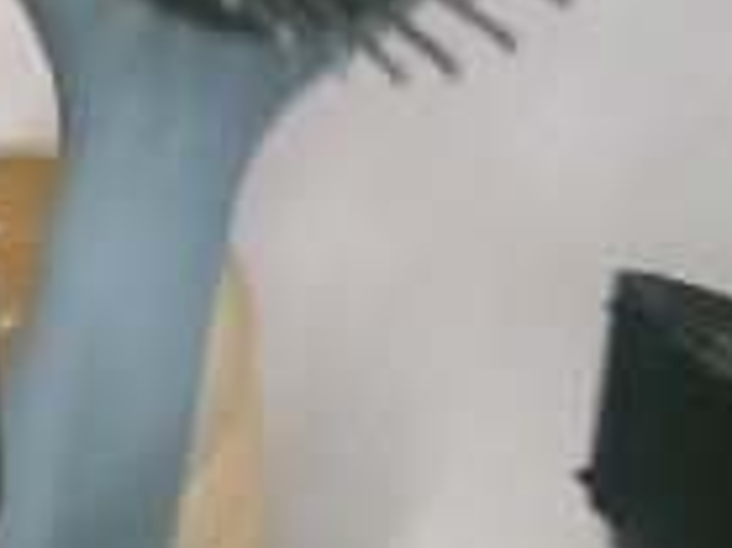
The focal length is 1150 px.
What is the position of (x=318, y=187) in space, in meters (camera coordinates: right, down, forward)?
(-0.017, -0.029, 0.382)

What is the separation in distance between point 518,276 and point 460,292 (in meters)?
0.019

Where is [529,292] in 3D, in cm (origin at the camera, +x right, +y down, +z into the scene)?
(4.8, 0.6, 35.5)

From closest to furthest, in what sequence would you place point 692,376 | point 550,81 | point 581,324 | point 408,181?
point 692,376 → point 581,324 → point 408,181 → point 550,81

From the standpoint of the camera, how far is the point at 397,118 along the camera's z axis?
0.404 metres

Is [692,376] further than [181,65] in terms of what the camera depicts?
No

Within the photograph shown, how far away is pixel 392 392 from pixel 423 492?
0.108 feet

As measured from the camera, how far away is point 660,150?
1.300 ft

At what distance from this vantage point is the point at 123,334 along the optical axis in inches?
5.31

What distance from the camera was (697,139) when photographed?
400 mm

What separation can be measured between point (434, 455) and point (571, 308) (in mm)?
68

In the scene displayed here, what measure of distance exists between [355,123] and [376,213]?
44mm

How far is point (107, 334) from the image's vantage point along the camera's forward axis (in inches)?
5.29

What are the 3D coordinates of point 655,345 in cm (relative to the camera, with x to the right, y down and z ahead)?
(2.3, 0.6, 9.9)

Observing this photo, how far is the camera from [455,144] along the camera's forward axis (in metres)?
0.396

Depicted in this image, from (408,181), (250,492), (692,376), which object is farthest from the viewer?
(408,181)

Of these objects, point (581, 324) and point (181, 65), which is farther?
point (581, 324)

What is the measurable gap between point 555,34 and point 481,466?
0.188m

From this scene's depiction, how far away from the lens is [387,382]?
0.331 metres

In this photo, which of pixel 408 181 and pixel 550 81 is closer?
pixel 408 181

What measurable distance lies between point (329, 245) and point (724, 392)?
27.8 centimetres

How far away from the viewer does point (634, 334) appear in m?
0.102

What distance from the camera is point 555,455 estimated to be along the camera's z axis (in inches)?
12.51
